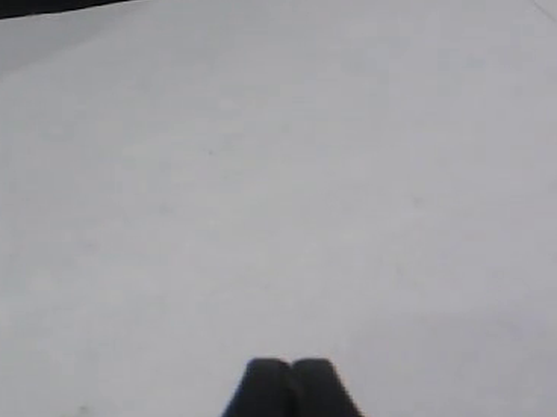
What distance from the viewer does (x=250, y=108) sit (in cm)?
42.1

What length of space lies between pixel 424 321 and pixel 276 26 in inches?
10.47

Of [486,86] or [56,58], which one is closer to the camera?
[486,86]

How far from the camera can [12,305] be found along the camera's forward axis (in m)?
0.315

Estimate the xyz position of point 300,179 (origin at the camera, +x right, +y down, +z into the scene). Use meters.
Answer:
(0.011, -0.015, 0.369)

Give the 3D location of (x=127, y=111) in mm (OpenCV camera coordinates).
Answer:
(-86, -56, 425)

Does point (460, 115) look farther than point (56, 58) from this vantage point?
No

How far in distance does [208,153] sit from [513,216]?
0.516ft

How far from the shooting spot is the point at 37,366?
0.950ft

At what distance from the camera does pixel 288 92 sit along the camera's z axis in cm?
43.1

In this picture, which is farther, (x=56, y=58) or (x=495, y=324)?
(x=56, y=58)

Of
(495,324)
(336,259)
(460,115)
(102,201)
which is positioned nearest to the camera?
(495,324)

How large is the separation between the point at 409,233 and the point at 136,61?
0.225 meters

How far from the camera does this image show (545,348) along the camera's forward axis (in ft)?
0.924

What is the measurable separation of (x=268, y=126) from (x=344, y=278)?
4.80 inches

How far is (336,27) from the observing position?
1.600 feet

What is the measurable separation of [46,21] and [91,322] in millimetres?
283

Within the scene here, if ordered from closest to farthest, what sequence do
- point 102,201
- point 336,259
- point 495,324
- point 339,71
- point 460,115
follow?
1. point 495,324
2. point 336,259
3. point 102,201
4. point 460,115
5. point 339,71

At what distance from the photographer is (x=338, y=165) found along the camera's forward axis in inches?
14.81

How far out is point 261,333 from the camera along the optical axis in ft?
0.969

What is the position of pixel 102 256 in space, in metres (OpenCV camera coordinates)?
(-0.079, 0.021, 0.335)

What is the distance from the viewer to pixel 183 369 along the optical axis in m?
0.284

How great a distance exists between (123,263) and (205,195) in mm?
56
